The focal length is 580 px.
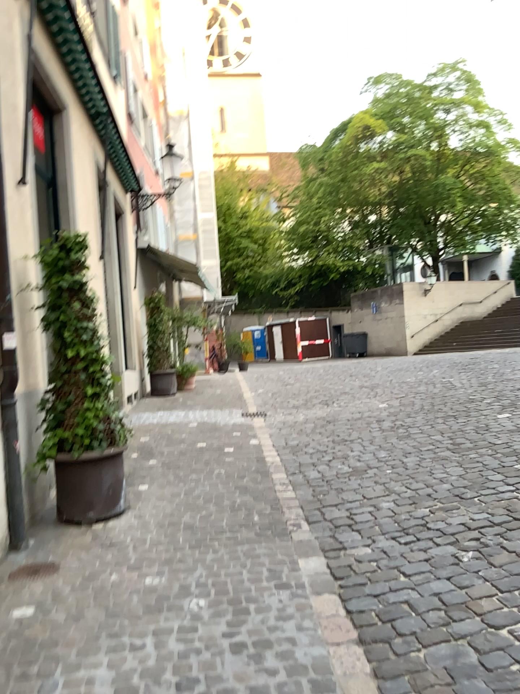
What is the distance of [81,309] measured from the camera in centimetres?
440

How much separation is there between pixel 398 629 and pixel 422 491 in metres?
1.94

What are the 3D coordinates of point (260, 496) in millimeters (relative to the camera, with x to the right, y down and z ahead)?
(-8, 1206, 4598)

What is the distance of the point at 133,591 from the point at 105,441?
57.9 inches

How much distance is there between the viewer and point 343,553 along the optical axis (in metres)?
3.44

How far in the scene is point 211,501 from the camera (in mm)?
4492

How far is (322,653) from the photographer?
2.45 m

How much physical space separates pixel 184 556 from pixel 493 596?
1.75 m

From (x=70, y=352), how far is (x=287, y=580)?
2320mm

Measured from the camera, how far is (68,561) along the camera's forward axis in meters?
3.52

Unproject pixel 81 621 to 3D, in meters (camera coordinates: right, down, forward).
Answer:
(-0.88, 1.34, 2.80)

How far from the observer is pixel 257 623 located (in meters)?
2.70

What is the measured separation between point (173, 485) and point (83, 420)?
1.10 m

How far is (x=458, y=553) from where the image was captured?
3256 mm

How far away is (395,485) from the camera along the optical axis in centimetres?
462

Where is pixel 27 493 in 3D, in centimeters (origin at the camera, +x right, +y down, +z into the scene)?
(-176, 112, 434)

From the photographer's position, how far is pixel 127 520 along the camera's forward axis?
4.16 metres
